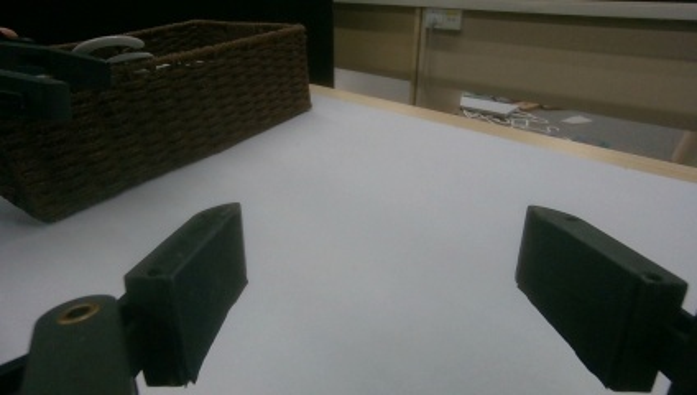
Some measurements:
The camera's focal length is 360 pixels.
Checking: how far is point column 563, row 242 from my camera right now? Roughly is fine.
8 centimeters
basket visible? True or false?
true
